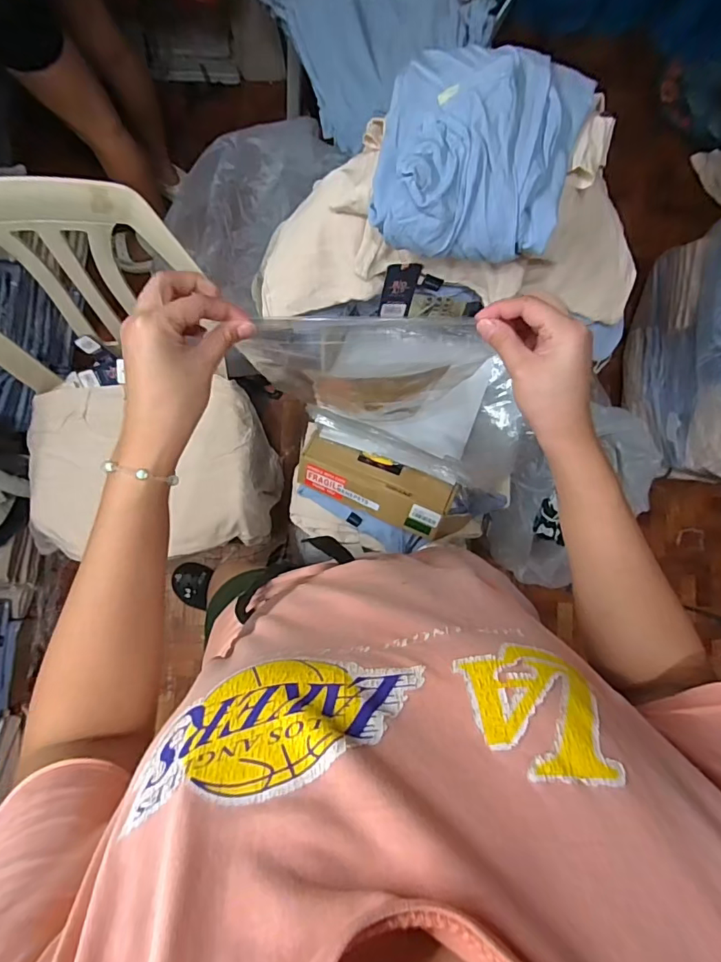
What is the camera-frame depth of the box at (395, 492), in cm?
85.8
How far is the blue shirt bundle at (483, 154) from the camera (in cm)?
51.6
